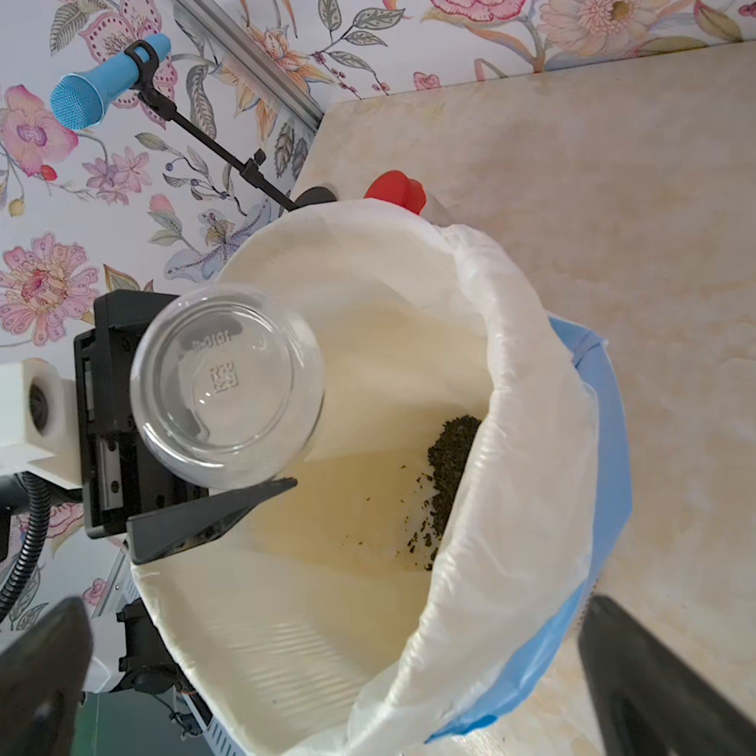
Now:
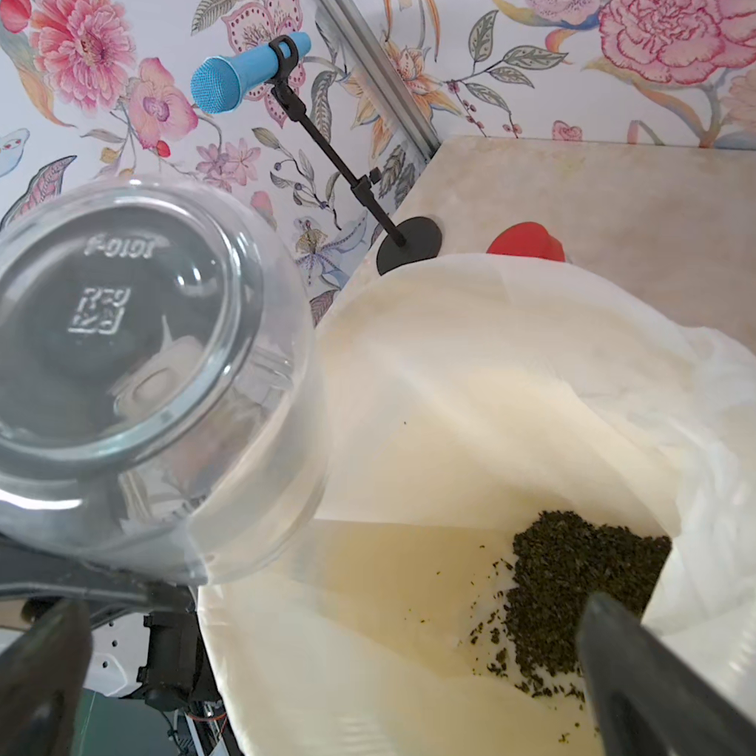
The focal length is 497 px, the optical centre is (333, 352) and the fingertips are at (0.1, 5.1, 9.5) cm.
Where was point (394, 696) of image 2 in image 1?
[326, 601]
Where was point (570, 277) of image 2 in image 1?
[371, 210]
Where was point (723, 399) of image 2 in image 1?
[467, 276]
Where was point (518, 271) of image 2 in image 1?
[336, 215]
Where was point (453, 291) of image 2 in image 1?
[297, 246]
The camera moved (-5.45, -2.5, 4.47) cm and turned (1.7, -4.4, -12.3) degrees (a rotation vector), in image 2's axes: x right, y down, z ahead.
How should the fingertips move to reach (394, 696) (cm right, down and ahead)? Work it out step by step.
In image 1: (326, 601)
Lens distortion: small
Without the rotation = (326, 601) rotated by (-1.7, 4.4, 12.3) degrees = (309, 616)
Parallax in x = 309 − 394 = -85 px
Pixels from centre = 309 − 333 = -24 px
Depth = (focal length × move right − pixels from centre × move ahead) / parallax = (497 × (-5.45) − (-24) × 4.47) / (-85) = (-2708.65 − (-107.28)) / (-85) = -2601.37 / (-85) = 30.6 cm
Right of the camera ≈ 3.8 cm
Down from the camera ≈ 19.8 cm
From the fingertips = (right, down, depth) − fingertips = (3.8, 19.8, 30.6) − (0.1, 5.1, 9.5) = (3.7, 14.7, 21.1) cm
Would the fingertips close on that exact spot? no
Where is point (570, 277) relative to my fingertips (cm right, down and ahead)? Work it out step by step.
In image 1: (371, 210)
Lens distortion: small
Without the rotation = (371, 210) rotated by (-1.7, 4.4, 12.3) degrees = (437, 240)
Parallax in x = 437 − 570 = -133 px
Pixels from centre = 437 − 333 = 104 px
Depth = (focal length × move right − pixels from centre × move ahead) / parallax = (497 × (-5.45) − 104 × 4.47) / (-133) = (-2708.65 − 464.88) / (-133) = -3173.53 / (-133) = 23.9 cm
Right of the camera ≈ 11.4 cm
Down from the camera ≈ -3.3 cm
From the fingertips = (right, down, depth) − fingertips = (11.4, -3.3, 23.9) − (0.1, 5.1, 9.5) = (11.3, -8.4, 14.4) cm
Would the fingertips close on that exact spot? no
